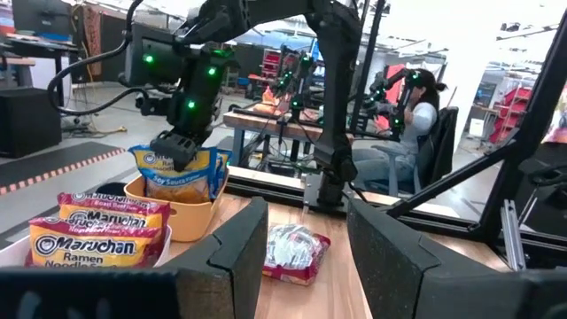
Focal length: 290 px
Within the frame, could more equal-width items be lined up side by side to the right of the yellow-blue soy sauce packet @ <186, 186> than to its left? yes
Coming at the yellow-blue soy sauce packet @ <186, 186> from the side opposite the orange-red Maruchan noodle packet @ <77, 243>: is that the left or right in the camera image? right
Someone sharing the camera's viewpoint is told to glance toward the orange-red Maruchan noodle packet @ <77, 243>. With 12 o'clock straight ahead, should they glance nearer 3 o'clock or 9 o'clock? 9 o'clock
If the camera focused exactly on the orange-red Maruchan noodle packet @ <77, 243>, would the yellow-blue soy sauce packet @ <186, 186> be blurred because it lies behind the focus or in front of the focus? behind the focus
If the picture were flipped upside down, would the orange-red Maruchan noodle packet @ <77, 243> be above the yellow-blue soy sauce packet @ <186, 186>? yes
